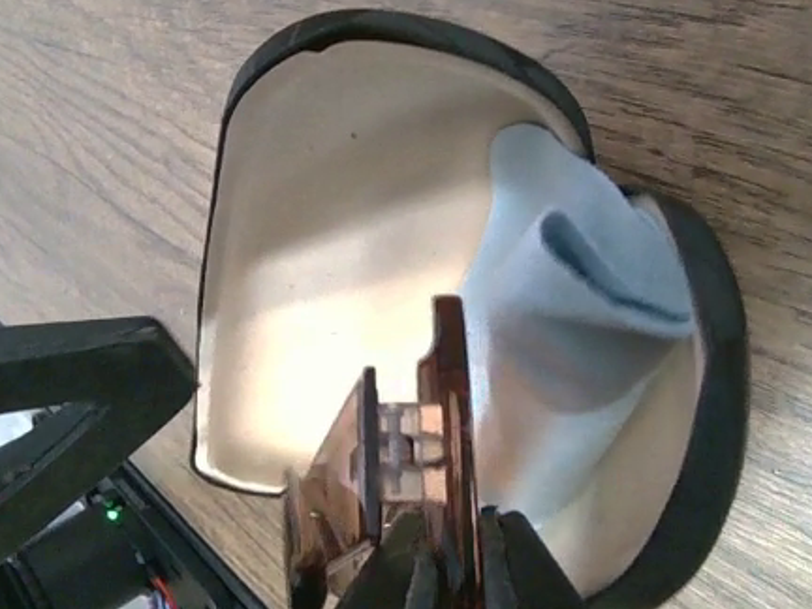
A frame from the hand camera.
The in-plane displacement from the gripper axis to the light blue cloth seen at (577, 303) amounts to 0.016 meters right and 0.028 meters up.
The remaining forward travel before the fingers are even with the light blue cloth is 0.017 meters.
